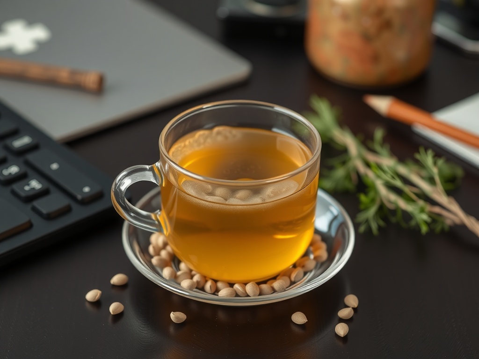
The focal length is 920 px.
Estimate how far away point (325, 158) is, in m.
0.62
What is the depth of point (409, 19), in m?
0.66
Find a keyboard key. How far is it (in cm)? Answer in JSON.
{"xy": [64, 175], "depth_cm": 55.4}
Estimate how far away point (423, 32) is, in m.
0.68
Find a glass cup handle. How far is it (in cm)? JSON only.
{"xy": [127, 206], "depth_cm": 50.2}
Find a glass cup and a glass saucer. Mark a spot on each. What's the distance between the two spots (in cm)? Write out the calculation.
Glass cup: pixel (232, 189), depth ≈ 46.2 cm
Glass saucer: pixel (313, 278), depth ≈ 50.0 cm
Difference in the image plane ≈ 6.6 cm
Depth difference = 50.0 − 46.2 = 3.8 cm
Total distance = √(difference in the image plane² + depth difference²) = √(6.6² + 3.8²) = 7.6 cm
